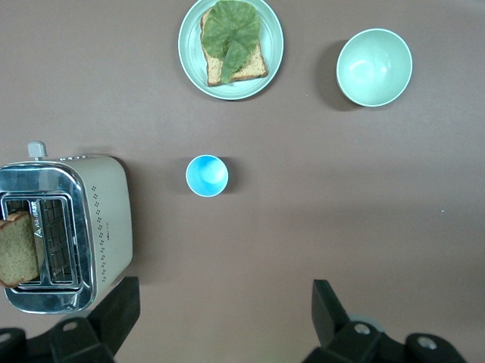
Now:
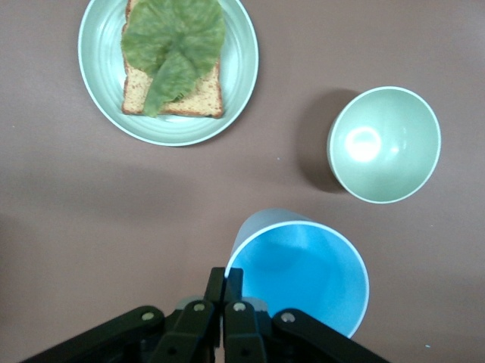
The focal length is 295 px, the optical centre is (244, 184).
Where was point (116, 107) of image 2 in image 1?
[203, 83]
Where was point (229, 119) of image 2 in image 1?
[271, 75]
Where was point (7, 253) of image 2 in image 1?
[155, 186]
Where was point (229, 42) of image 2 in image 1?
[263, 28]
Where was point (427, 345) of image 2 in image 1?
[442, 210]
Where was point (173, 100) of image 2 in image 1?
[236, 70]
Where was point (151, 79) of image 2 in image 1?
[221, 61]
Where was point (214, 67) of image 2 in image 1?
[257, 45]
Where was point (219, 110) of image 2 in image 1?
[264, 70]
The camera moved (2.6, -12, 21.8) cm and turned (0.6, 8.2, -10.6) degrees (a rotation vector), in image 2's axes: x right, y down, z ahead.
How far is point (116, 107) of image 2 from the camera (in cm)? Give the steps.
In image 1: (203, 83)
Lens distortion: small
Without the rotation = (203, 83) rotated by (-0.6, -8.2, 10.6) degrees = (179, 74)
Disparity in x = 179 − 116 = 63 px
Pixels from centre = 179 − 244 = -65 px
Depth = (focal length × move right − pixels from centre × move ahead) / disparity = (295 × 2.6 − (-65) × 21.8) / 63 = (767 − (-1417)) / 63 = 2184 / 63 = 34.7 cm
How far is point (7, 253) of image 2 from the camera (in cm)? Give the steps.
In image 1: (155, 186)
Lens distortion: small
Without the rotation = (155, 186) rotated by (-0.6, -8.2, 10.6) degrees = (108, 168)
Disparity in x = 108 − 7 = 101 px
Pixels from centre = 108 − 244 = -136 px
Depth = (focal length × move right − pixels from centre × move ahead) / disparity = (295 × 2.6 − (-136) × 21.8) / 101 = (767 − (-2964.8)) / 101 = 3731.8 / 101 = 36.9 cm
